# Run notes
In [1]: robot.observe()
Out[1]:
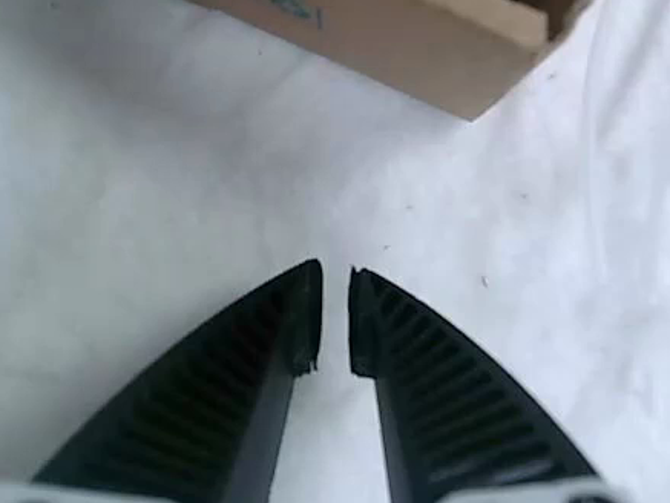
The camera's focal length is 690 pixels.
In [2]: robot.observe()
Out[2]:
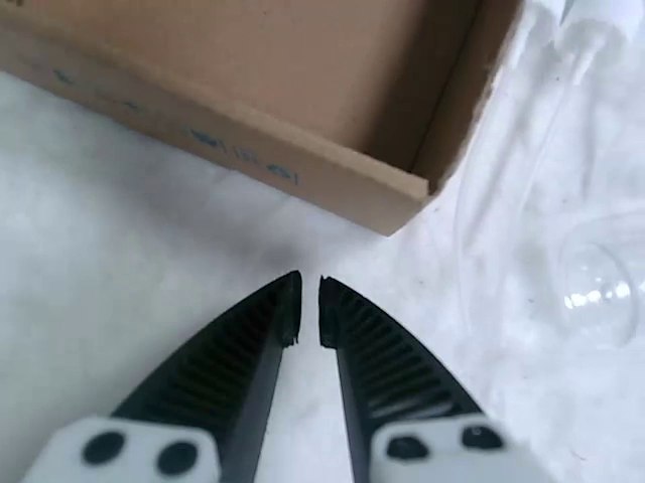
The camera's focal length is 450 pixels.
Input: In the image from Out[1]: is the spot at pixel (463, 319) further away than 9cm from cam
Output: Yes.
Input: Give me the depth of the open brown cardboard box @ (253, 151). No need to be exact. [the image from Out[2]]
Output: 13cm.
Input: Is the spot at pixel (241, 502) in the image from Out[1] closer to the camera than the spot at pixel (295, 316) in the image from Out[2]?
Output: Yes.
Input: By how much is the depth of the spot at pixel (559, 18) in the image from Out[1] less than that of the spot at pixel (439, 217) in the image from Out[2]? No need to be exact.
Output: 7cm.
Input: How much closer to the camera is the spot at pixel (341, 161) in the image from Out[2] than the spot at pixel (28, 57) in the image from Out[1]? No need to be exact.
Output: 4cm.
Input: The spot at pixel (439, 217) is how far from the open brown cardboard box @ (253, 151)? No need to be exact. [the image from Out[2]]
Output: 7cm.
